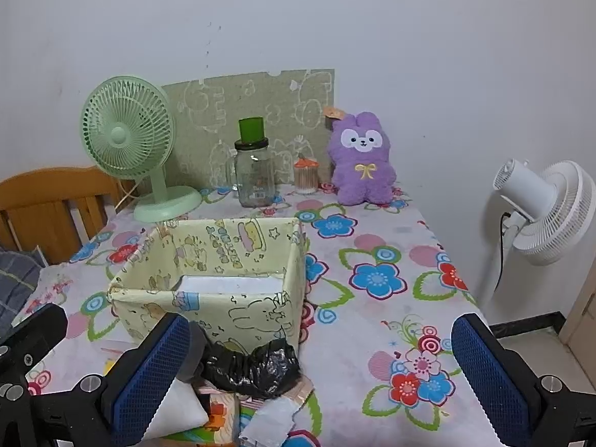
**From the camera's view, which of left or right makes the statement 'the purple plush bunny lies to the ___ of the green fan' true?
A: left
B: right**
B: right

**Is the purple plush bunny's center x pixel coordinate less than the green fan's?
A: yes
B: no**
B: no

